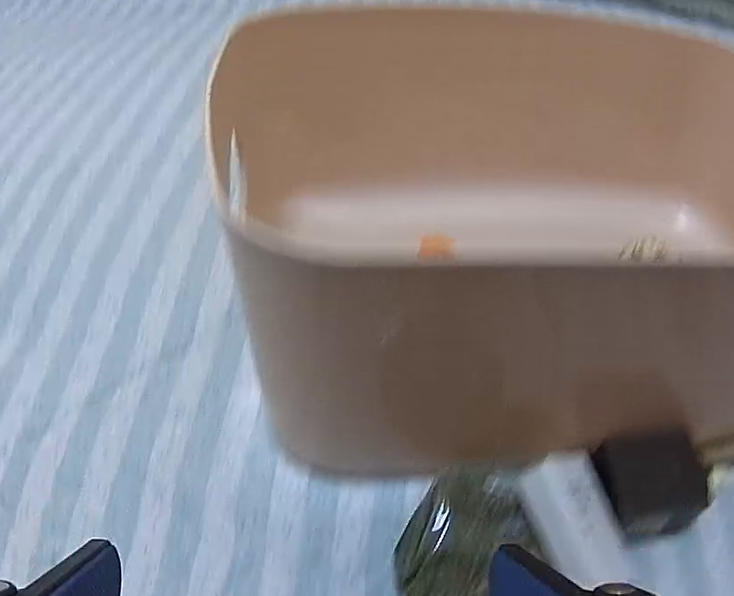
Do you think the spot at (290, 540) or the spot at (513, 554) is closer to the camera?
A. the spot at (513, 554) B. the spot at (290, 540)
A. the spot at (513, 554)
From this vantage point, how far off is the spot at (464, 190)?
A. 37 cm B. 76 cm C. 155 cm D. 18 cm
A. 37 cm
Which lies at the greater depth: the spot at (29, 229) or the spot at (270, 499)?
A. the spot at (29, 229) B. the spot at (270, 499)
A. the spot at (29, 229)
